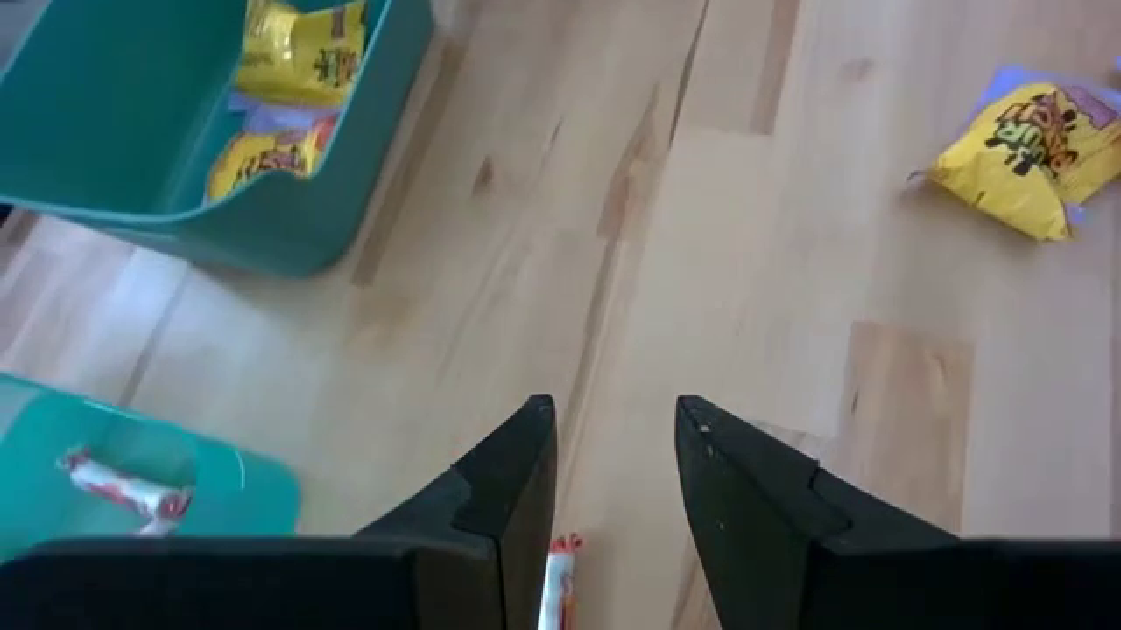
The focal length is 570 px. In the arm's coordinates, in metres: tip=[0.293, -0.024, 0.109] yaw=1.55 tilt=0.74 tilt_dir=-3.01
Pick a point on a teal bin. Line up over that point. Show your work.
Teal bin: at (118, 125)
Where the gripper would land: (636, 483)
Offset right in the picture ≈ -0.244 m
Offset up in the picture ≈ 0.171 m
Picture right, in the arm's axes = (cos(yaw), sin(yaw)) = (cos(1.55), sin(1.55)) = (0.021, 1.000)
Picture up, in the arm's axes = (-sin(yaw), cos(yaw)) = (-1.000, 0.021)
Move = offset right × picture right + offset up × picture up = -0.244 × (0.021, 1.000) + 0.171 × (-1.000, 0.021) = (-0.176, -0.240) m
Target = tip + move = (0.293, -0.024) + (-0.176, -0.240) = (0.117, -0.264) m
Distance to move = √((-0.176)² + (-0.240)²) = 0.298 m
Lined up before moving (within 0.02 m)? 0.298 ≥ 0.02, so no
